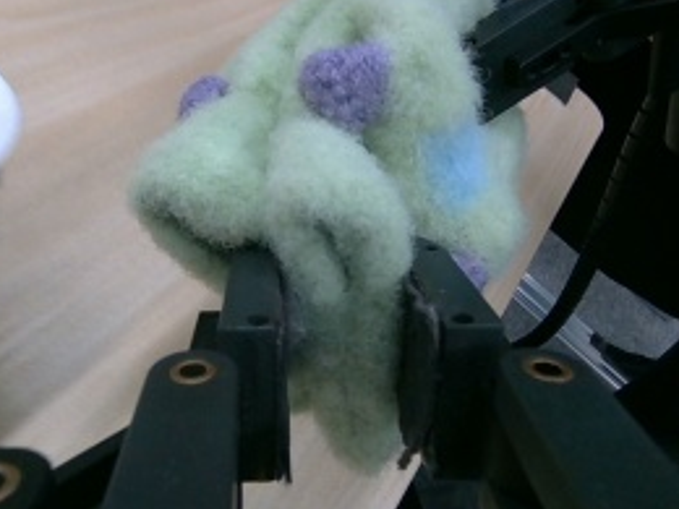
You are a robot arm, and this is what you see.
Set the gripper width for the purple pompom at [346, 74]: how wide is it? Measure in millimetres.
14mm
